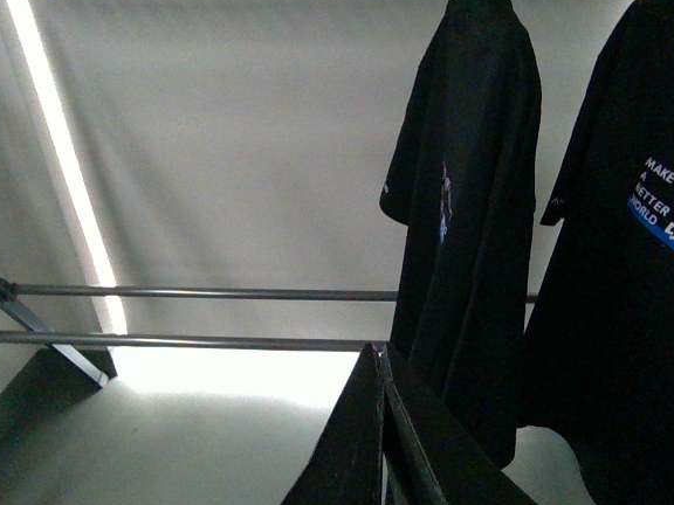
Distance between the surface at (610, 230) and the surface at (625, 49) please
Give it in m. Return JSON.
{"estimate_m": 0.241}
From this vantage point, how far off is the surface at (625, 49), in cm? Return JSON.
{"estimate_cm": 57.9}
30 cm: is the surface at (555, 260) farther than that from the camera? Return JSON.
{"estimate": true}
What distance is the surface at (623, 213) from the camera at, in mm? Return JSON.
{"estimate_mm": 653}
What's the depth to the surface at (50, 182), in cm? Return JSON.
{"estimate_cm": 129.4}
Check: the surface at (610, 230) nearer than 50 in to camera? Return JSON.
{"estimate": true}
